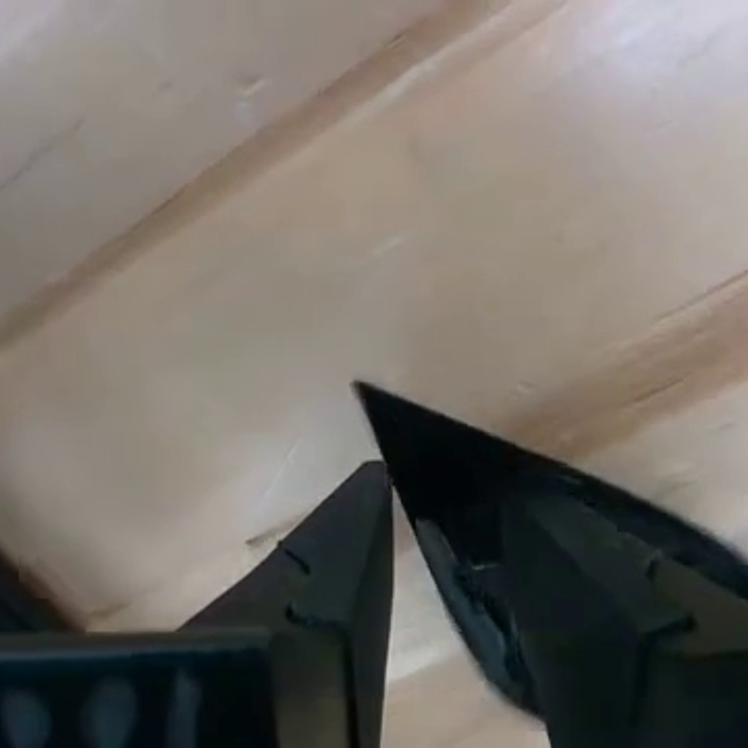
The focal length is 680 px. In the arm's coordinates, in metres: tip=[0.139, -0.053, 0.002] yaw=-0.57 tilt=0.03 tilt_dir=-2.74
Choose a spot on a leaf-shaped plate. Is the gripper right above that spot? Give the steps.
Leaf-shaped plate: pixel (443, 462)
Where the gripper would land: (450, 486)
Gap right in the picture: about -0.001 m
Gap up in the picture: about 0.003 m
Picture right, in the arm's axes = (cos(yaw), sin(yaw)) = (cos(-0.57), sin(-0.57)) = (0.842, -0.540)
Picture up, in the arm's axes = (-sin(yaw), cos(yaw)) = (0.540, 0.842)
Move = gap right * picture right + gap up * picture up = -0.001 * (0.842, -0.540) + 0.003 * (0.540, 0.842) = (0.001, 0.003) m
New position = tip + move = (0.139, -0.053) + (0.001, 0.003) = (0.140, -0.050) m
Length of the move = sqrt(0.001^2 + 0.003^2) = 0.003 m
Lined up (within 0.02 m)? 0.003 < 0.02, so yes
